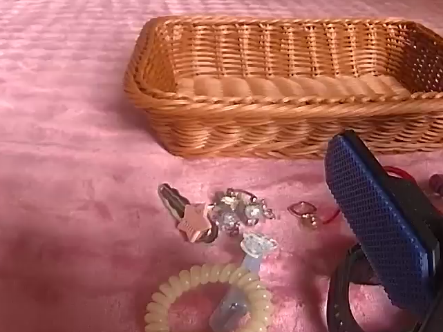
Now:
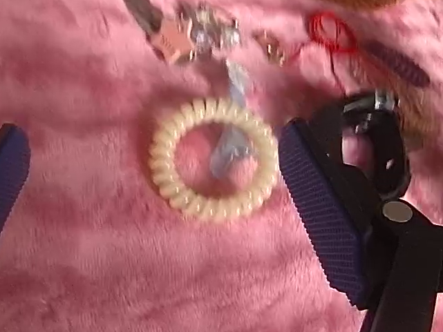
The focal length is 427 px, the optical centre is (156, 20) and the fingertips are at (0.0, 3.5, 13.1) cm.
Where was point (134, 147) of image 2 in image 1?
[136, 306]
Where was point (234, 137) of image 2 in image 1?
[232, 295]
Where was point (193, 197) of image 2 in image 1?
out of view
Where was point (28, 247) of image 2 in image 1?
out of view
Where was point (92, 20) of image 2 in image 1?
[126, 215]
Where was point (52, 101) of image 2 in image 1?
[76, 272]
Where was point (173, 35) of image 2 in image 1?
[193, 218]
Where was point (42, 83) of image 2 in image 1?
[71, 261]
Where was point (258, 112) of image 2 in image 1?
[278, 274]
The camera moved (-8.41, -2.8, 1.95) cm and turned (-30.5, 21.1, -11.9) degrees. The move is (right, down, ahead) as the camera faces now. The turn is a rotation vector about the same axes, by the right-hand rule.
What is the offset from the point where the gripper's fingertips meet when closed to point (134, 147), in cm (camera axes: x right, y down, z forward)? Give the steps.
Same point in image 1: (136, 306)
Lens distortion: large, but it mostly cancels out here
Without the rotation = (136, 306) rotated by (30.5, -21.1, 11.9) degrees = (-49, 32)
Shift in x = -49 - 134 = -183 px
Pixels from centre = -49 - 156 = -205 px
Depth = (focal length × move right - pixels from centre × move ahead) / shift = (427 × (-8.41) - (-205) × 1.95) / (-183) = (-3591.07 - (-399.75)) / (-183) = -3191.32 / (-183) = 17.4 cm
Right of the camera ≈ -0.9 cm
Down from the camera ≈ 5.4 cm
From the fingertips = (right, down, depth) - fingertips = (-0.9, 5.4, 17.4) - (0.0, 3.5, 13.1) = (-0.9, 1.9, 4.3) cm
If I closed now, would that point be between the fingertips? no
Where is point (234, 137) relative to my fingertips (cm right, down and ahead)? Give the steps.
Same point in image 1: (232, 295)
Lens distortion: large, but it mostly cancels out here
Without the rotation = (232, 295) rotated by (30.5, -21.1, 11.9) degrees = (42, 31)
Shift in x = 42 - 234 = -192 px
Pixels from centre = 42 - 156 = -114 px
Depth = (focal length × move right - pixels from centre × move ahead) / shift = (427 × (-8.41) - (-114) × 1.95) / (-192) = (-3591.07 - (-222.3)) / (-192) = -3368.77 / (-192) = 17.5 cm
Right of the camera ≈ 3.3 cm
Down from the camera ≈ 5.0 cm
From the fingertips = (right, down, depth) - fingertips = (3.3, 5.0, 17.5) - (0.0, 3.5, 13.1) = (3.3, 1.5, 4.4) cm
If I closed now, would that point be between the fingertips? no
